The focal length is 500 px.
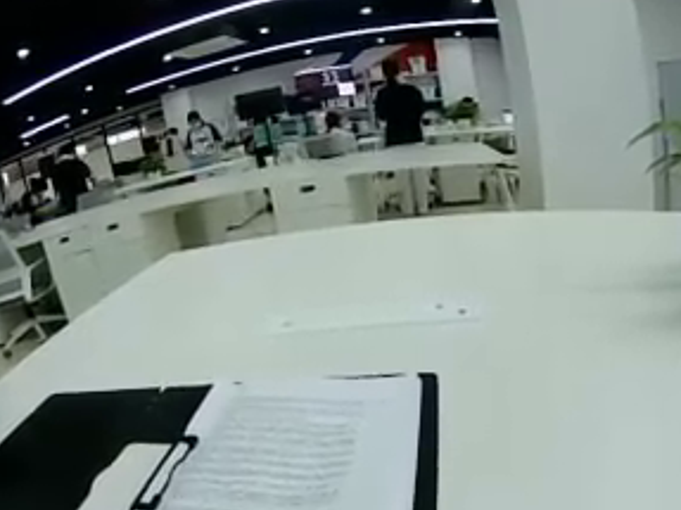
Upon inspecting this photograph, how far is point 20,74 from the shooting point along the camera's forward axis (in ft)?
15.698

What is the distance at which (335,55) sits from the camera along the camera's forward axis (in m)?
6.489

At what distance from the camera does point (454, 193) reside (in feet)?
16.212

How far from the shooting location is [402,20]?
246.32 inches

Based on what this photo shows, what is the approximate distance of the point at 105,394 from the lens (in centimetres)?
54.1

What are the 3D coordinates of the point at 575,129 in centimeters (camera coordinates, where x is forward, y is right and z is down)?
(253.9, 129.7, -76.5)

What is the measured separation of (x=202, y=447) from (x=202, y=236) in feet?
10.556

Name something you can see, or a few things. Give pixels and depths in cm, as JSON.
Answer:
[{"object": "pages", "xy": [276, 501], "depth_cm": 31.3}]

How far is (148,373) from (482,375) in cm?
39.7

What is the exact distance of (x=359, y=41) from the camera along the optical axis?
21.208 ft

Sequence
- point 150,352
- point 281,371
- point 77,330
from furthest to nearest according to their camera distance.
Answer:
1. point 77,330
2. point 150,352
3. point 281,371

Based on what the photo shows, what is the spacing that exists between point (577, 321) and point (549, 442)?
240mm

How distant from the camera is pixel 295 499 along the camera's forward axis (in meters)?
0.313

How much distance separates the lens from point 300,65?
6359 millimetres

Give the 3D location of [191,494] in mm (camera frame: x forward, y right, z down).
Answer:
(330, -111, 176)

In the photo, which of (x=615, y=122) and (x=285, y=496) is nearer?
(x=285, y=496)

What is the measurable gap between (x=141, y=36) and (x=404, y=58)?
337.8 cm
